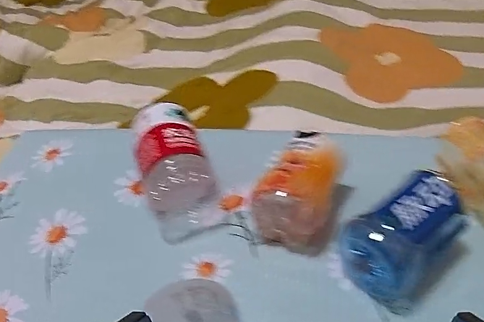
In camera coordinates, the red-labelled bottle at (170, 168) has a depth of 36.6 cm.
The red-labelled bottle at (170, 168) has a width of 6.2 cm.
